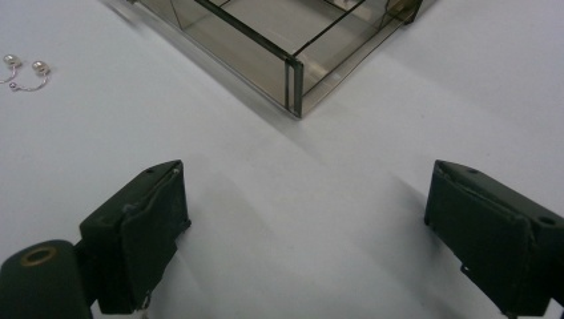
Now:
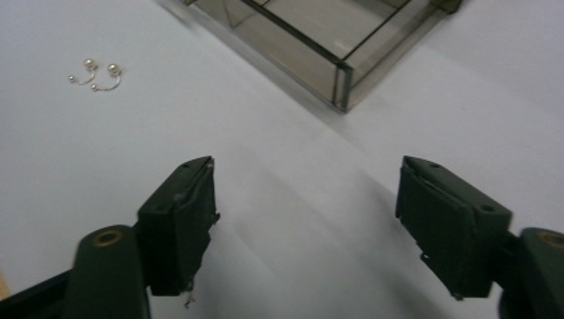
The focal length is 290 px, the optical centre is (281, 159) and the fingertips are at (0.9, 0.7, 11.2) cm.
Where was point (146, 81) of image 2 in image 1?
[78, 81]
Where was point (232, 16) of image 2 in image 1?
[181, 17]
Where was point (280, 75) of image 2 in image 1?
[231, 79]
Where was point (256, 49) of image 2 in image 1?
[207, 53]
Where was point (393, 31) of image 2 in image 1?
[348, 37]
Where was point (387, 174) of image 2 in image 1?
[346, 185]
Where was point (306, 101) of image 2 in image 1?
[259, 107]
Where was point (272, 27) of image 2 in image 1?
[224, 28]
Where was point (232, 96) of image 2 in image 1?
[177, 100]
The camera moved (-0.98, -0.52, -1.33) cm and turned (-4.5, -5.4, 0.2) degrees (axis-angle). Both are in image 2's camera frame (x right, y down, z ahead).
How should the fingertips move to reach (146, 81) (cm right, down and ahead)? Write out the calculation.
Same point in image 1: (78, 81)
Lens distortion: small
Corrected for the turn = (78, 81) rotated by (4.5, 5.4, -0.2) degrees = (112, 62)
Disparity in x = 112 - 146 = -34 px
Pixels from centre = 112 - 281 = -169 px
Depth = (focal length · move right - pixels from centre · move ahead) / disparity = (290 · (-0.98) - (-169) · (-1.33)) / (-34) = (-284.2 - 224.77) / (-34) = -508.97 / (-34) = 15.0 cm
Right of the camera = (x - centre x) · depth / focal length = (146 - 281) · 15.0 / 290 = -7.0 cm
Down from the camera = (y - centre y) · depth / focal length = (81 - 159) · 15.0 / 290 = -4.0 cm
From the fingertips = (right, down, depth) - fingertips = (-7.0, -4.0, 15.0) - (0.9, 0.7, 11.2) = (-7.9, -4.7, 3.8) cm
Between the fingers? no
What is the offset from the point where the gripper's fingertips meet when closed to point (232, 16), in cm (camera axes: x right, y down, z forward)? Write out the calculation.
Same point in image 1: (181, 17)
Lens distortion: small
Corrected for the turn = (181, 17) rotated by (4.5, 5.4, -0.2) degrees = (207, -8)
Disparity in x = 207 - 232 = -25 px
Pixels from centre = 207 - 281 = -74 px
Depth = (focal length · move right - pixels from centre · move ahead) / disparity = (290 · (-0.98) - (-74) · (-1.33)) / (-25) = (-284.2 - 98.42) / (-25) = -382.62 / (-25) = 15.3 cm
Right of the camera = (x - centre x) · depth / focal length = (232 - 281) · 15.3 / 290 = -2.6 cm
Down from the camera = (y - centre y) · depth / focal length = (16 - 159) · 15.3 / 290 = -7.5 cm
From the fingertips = (right, down, depth) - fingertips = (-2.6, -7.5, 15.3) - (0.9, 0.7, 11.2) = (-3.5, -8.2, 4.1) cm
Between the fingers? no
